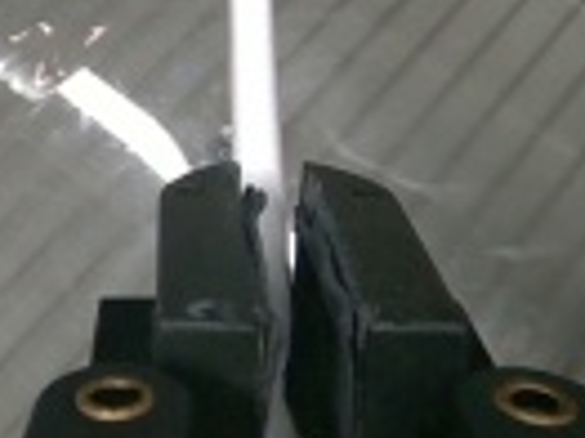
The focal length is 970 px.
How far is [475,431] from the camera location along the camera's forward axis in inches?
2.68

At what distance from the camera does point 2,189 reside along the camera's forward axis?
0.199 meters

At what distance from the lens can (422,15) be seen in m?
0.218

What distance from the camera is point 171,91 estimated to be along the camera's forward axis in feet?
0.683

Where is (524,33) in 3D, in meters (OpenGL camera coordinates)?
(0.050, 0.041, -0.218)

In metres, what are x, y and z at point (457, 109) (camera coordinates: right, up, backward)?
(0.034, 0.023, -0.211)

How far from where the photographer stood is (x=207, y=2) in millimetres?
216

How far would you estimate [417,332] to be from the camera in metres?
0.074

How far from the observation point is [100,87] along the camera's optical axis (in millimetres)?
208

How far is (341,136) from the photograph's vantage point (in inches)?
8.18

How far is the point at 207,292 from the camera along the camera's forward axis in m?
0.077
